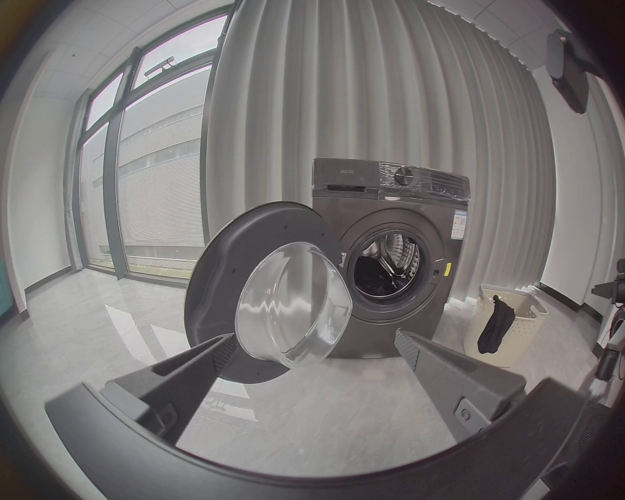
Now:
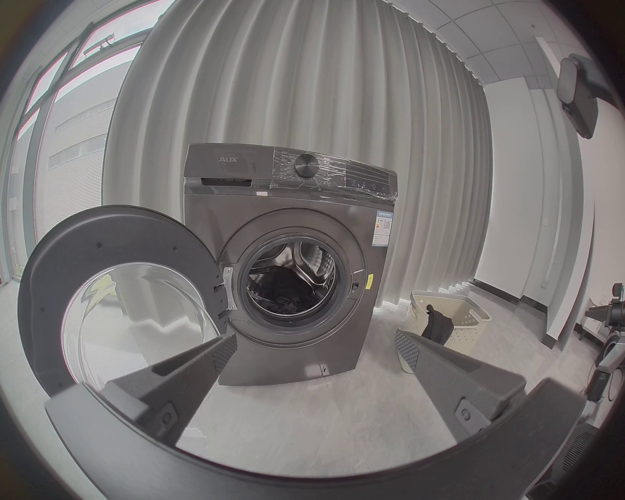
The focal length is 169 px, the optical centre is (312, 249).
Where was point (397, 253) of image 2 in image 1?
[467, 251]
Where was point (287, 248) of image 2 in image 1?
[374, 243]
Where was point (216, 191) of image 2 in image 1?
[338, 195]
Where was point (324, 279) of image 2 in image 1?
[403, 271]
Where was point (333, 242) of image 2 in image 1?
[421, 234]
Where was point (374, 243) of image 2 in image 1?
[452, 237]
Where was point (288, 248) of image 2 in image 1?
[375, 242]
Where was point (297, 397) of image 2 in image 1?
[376, 371]
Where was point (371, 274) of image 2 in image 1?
[449, 263]
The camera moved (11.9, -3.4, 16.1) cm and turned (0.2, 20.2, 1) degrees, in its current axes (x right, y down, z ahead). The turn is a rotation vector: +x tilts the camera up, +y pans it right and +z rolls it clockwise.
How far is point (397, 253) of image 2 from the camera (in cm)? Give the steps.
In image 1: (467, 251)
Lens distortion: too large to triangulate
Estimated depth: about 113.6 cm
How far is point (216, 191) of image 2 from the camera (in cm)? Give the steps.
In image 1: (338, 195)
Lens distortion: too large to triangulate
Estimated depth: about 34.9 cm
